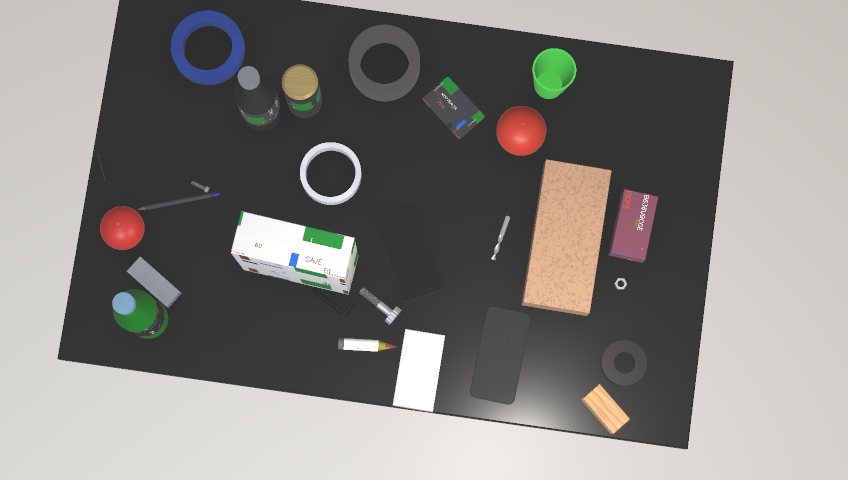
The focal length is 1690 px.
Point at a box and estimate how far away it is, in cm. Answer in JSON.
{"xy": [295, 252], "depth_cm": 236.6}
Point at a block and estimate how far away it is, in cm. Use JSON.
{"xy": [605, 409], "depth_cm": 250.5}
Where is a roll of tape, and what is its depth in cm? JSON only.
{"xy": [194, 25], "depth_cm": 259.0}
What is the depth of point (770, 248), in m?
3.235
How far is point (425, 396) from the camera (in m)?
2.508
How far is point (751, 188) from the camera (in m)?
3.251
